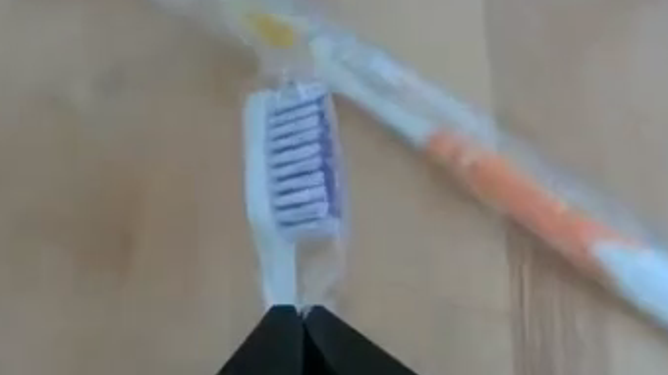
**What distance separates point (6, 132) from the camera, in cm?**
13.8 cm

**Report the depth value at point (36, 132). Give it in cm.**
14.0 cm

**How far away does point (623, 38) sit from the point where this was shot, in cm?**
22.0 cm

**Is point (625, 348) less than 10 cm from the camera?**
nope

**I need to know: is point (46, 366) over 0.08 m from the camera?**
yep

